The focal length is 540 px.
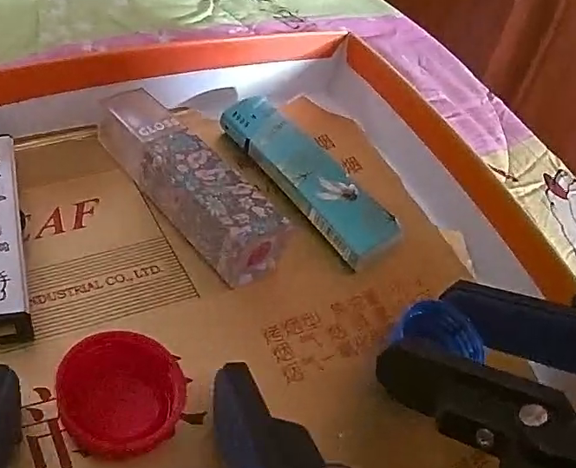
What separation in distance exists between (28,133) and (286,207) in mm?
97

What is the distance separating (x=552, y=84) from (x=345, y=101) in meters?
0.406

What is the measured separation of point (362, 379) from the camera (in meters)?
0.152

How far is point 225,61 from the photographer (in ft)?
0.662

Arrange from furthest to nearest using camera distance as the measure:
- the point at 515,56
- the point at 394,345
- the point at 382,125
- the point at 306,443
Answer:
the point at 515,56, the point at 382,125, the point at 394,345, the point at 306,443

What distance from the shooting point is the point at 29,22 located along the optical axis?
23.5 centimetres

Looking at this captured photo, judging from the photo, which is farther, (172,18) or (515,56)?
(515,56)

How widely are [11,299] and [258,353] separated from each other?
68mm

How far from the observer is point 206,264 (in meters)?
0.161

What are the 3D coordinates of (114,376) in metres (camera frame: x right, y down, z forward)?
(-0.042, 0.036, 0.123)

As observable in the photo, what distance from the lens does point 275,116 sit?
20.3cm

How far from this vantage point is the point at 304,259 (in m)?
0.174

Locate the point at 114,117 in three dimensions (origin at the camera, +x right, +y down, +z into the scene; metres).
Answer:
(-0.058, -0.040, 0.172)

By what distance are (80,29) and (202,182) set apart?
14.1 centimetres

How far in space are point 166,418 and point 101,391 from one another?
18 mm

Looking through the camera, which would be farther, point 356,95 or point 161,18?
point 161,18

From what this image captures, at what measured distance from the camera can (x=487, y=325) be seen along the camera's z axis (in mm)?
156

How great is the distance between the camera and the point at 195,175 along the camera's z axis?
0.521ft

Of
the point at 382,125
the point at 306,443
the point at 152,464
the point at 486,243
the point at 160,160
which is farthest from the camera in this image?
the point at 382,125

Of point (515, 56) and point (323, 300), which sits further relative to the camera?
point (515, 56)

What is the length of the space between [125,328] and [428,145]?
13.7 centimetres

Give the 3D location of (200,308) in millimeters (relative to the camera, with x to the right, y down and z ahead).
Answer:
(-25, 21, 150)

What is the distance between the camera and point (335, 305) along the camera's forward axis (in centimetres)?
16.5
